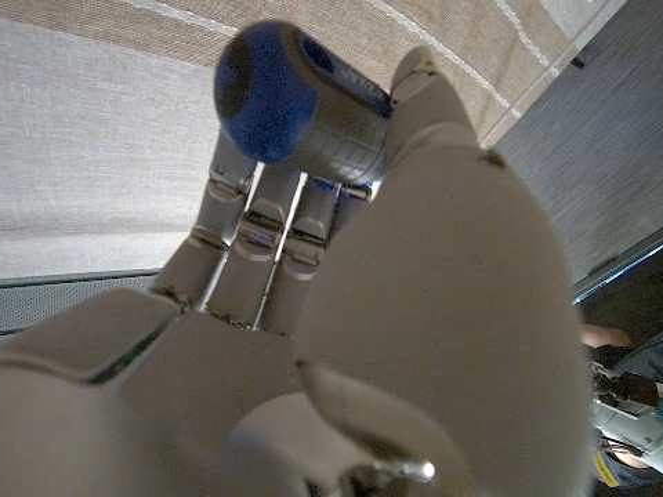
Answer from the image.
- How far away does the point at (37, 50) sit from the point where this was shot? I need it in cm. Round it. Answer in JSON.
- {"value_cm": 36}
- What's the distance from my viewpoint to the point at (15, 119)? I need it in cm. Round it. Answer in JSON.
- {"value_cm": 40}
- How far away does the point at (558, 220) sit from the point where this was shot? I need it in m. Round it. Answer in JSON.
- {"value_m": 1.74}
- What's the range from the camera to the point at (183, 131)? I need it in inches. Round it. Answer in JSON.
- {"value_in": 20}
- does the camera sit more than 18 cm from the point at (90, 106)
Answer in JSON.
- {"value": true}
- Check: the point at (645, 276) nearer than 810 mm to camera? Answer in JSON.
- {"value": false}
